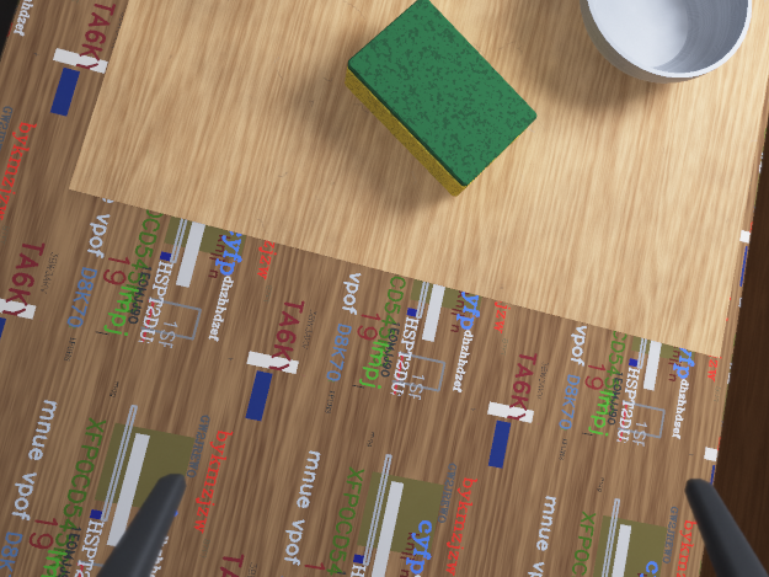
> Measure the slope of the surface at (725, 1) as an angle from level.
67°
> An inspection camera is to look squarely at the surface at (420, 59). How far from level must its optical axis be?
90°
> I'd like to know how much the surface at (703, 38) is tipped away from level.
50°
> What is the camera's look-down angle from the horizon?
82°
